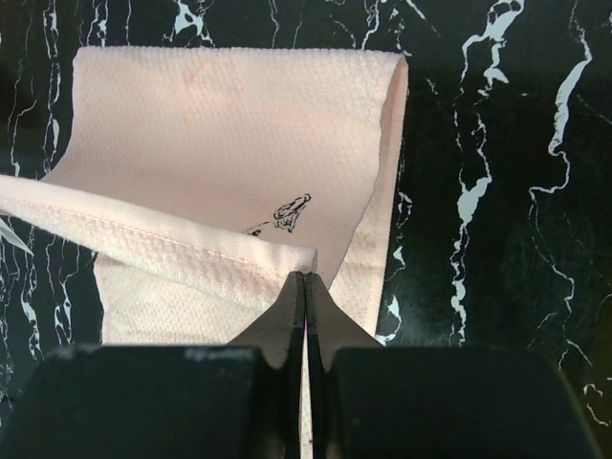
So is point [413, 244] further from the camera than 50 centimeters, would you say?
no
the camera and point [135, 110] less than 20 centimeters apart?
no
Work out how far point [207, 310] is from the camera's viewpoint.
about 28.8 centimeters
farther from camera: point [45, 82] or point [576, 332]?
point [45, 82]
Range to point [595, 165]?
about 19.1 centimeters
